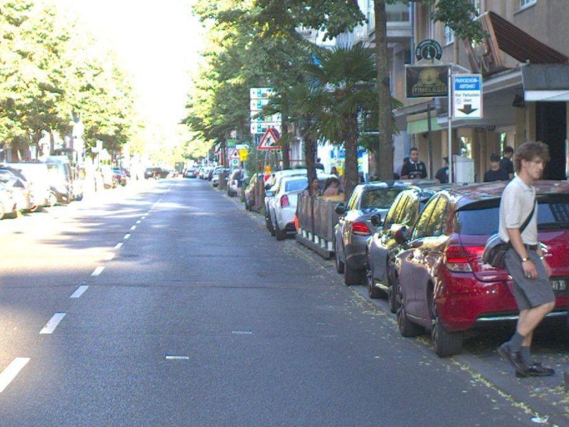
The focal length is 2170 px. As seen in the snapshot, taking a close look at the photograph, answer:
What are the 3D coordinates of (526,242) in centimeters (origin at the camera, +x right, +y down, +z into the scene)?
(183, 22, 1642)

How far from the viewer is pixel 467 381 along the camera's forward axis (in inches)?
667

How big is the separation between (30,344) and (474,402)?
5.50 metres

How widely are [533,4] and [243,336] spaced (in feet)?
93.2

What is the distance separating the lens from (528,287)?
54.1 ft

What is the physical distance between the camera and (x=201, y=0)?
7252 cm

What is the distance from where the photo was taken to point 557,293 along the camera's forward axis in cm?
1646

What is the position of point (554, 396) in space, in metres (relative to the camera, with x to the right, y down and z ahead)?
(1.89, 1.28, 15.33)

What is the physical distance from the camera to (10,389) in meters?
15.3

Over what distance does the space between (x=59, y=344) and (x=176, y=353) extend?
1.13m

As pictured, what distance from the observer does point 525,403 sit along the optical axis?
50.5 ft

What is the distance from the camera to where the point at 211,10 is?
73.3m

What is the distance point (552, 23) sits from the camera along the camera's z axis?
45.1 metres

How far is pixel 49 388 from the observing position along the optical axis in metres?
15.6

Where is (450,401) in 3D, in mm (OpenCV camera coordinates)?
(1156, 1306, 15188)

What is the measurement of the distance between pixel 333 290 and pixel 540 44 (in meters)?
14.5
